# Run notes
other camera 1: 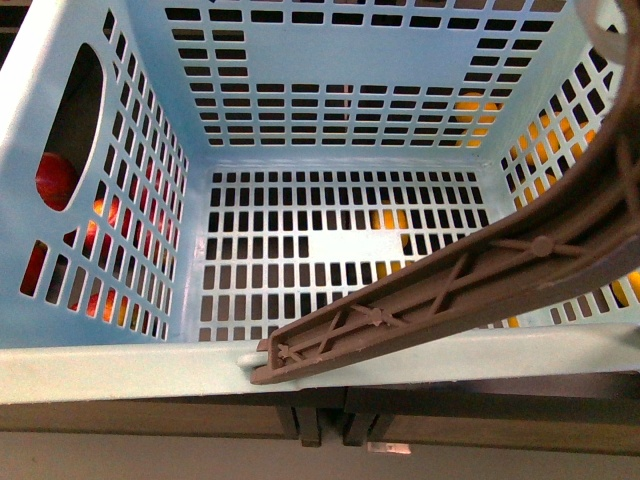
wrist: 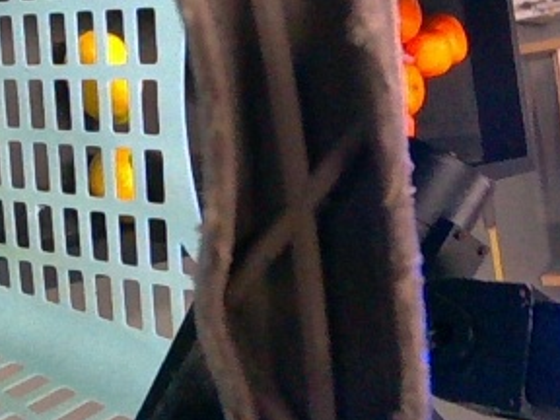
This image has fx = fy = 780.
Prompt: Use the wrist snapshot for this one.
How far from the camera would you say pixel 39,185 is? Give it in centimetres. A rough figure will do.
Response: Maybe 33 centimetres.

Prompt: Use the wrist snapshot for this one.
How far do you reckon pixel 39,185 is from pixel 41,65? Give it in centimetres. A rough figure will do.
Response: Around 5 centimetres, point to point.

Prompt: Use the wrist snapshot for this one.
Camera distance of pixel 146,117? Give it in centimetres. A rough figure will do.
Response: About 30 centimetres.

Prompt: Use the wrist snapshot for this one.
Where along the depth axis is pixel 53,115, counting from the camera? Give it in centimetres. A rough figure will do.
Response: Somewhere near 31 centimetres.

